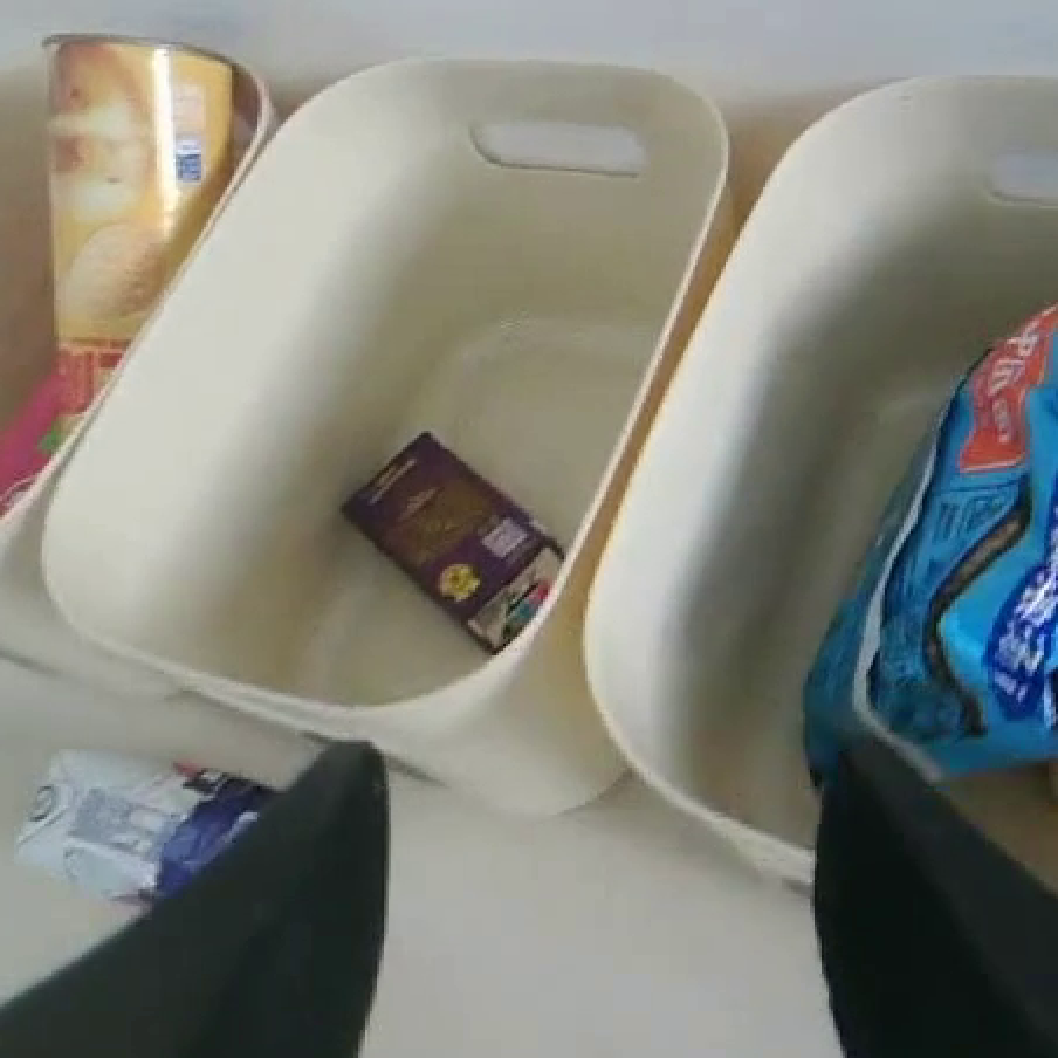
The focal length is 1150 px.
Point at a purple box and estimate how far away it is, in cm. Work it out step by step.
Location: (443, 525)
Edge pixels: (417, 584), (502, 494)
Apparent size = sqrt((502 - 417)^2 + (584 - 494)^2) = 124 px
Physical size ≈ 4.9 cm
Distance = focal length * physical size / apparent size = 1150 * 4.9 / 124 = 45.4 cm
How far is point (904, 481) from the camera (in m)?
0.40
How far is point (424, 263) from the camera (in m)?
0.47
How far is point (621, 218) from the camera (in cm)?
44.8
